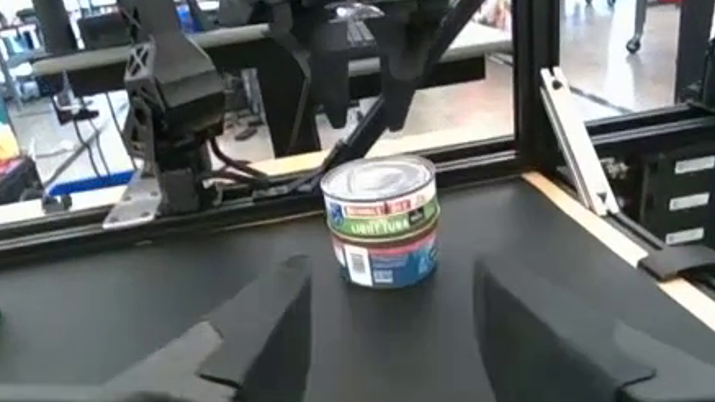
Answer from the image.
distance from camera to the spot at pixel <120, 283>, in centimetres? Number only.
44.9
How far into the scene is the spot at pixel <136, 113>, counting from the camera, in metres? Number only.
0.484
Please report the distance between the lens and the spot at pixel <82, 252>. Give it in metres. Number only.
0.507
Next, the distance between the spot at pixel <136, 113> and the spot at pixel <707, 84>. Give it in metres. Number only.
0.604
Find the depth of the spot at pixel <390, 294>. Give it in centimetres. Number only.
39.2
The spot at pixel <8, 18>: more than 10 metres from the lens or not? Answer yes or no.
no
